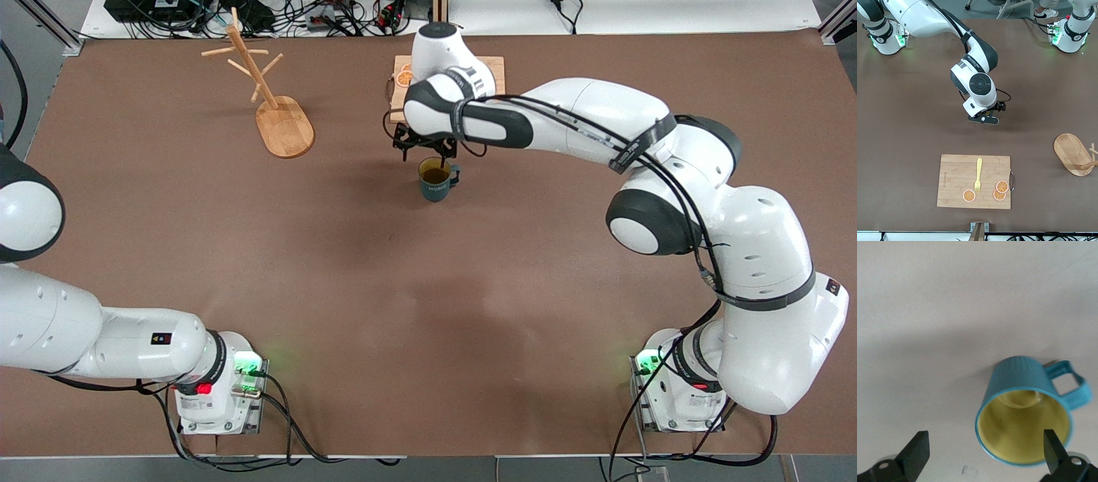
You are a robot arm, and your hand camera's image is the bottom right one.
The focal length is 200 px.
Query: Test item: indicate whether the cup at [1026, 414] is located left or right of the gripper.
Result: right
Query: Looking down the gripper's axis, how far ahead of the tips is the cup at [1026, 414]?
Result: 8.1 cm
